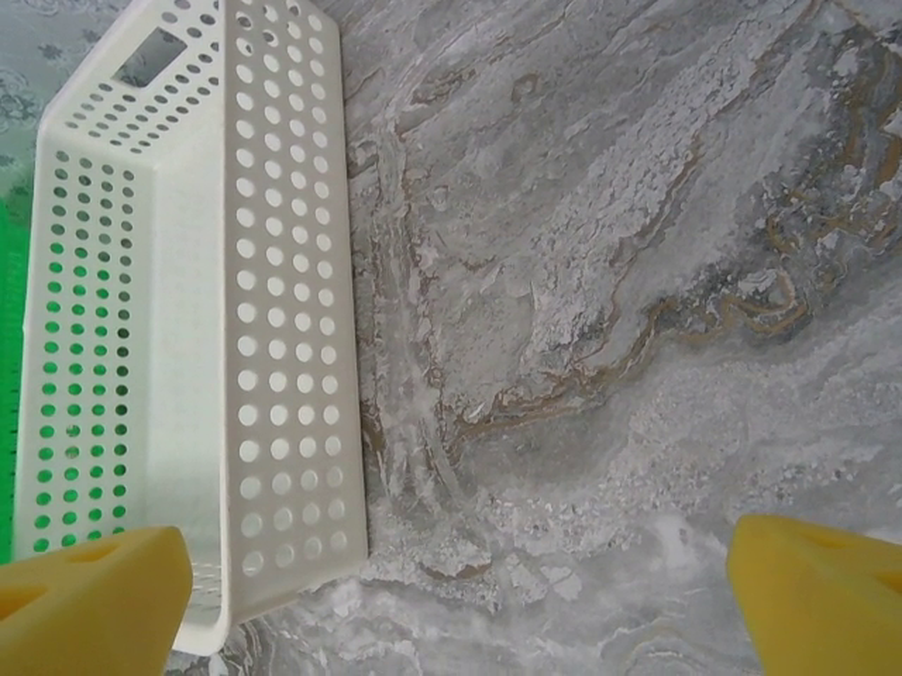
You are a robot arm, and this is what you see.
Given the gripper's current pointing direction, how far ahead of the fingertips is the white basket at (269, 352)? A rough figure will do. Reply in plain English. Around 6 inches to go.
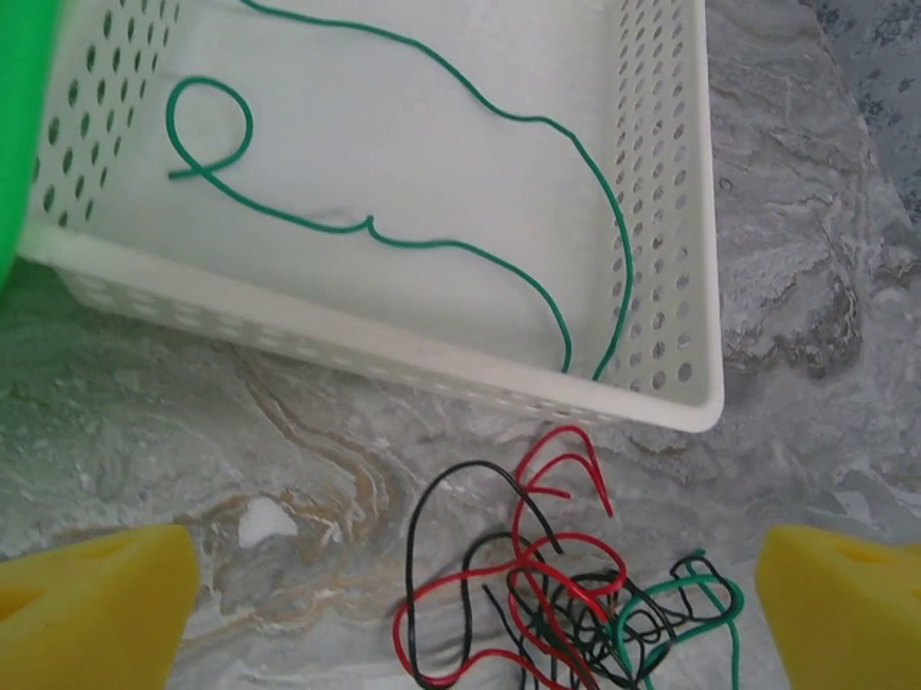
Given the gripper's current pointing direction, how far ahead of the fingertips is the white basket at (389, 360)? A rough figure will do. Reply in plain English. Around 3 inches to go.
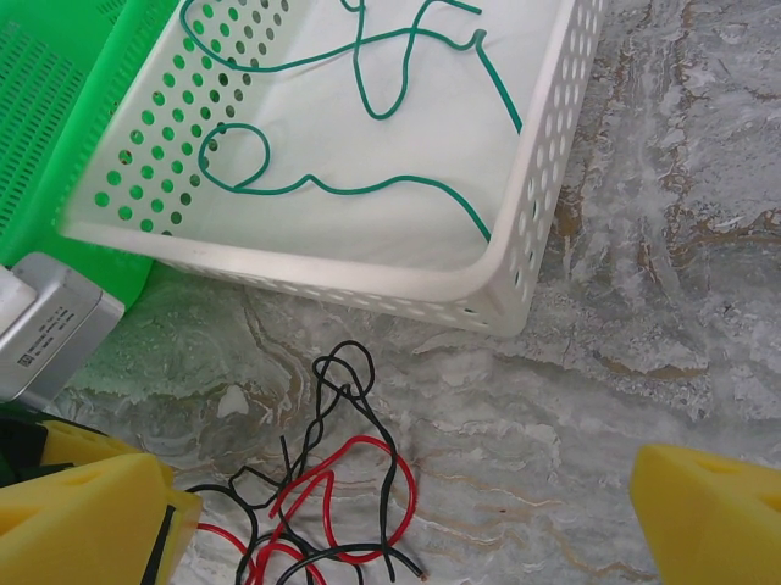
Given the gripper's current pointing direction, how far ahead of the fingertips is the white basket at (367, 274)? A rough figure will do. Reply in plain English. Around 3 inches to go.
